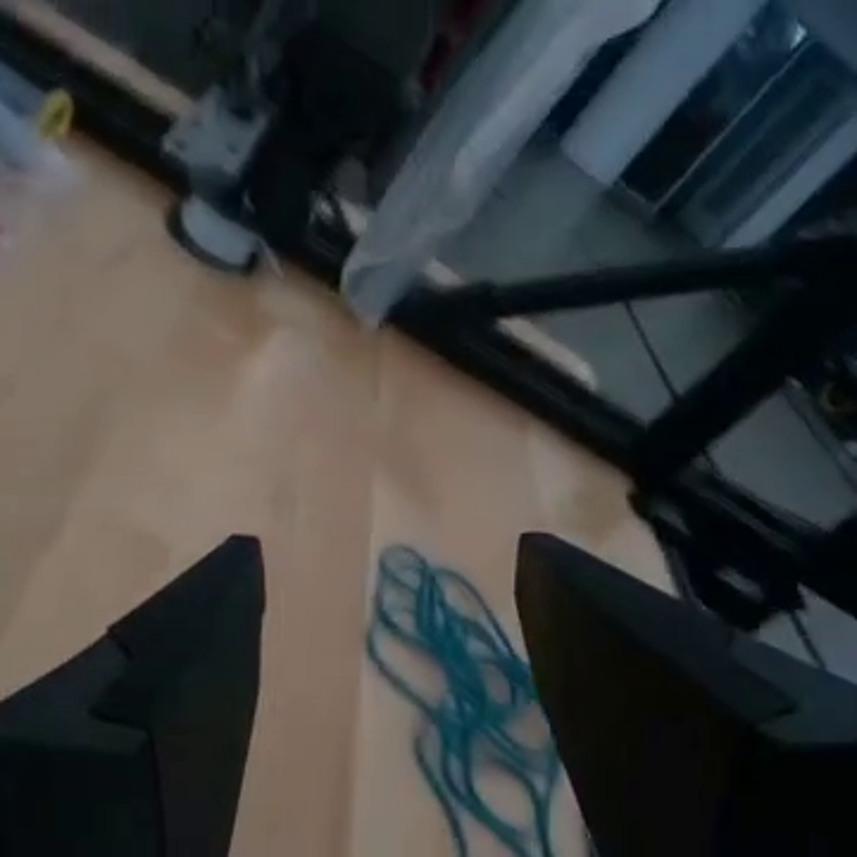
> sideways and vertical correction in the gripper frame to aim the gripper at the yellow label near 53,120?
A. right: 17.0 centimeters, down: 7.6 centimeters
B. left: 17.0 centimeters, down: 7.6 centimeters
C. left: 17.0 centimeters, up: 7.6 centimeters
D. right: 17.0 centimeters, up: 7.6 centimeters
C
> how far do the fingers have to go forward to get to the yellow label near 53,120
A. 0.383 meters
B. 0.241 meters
A
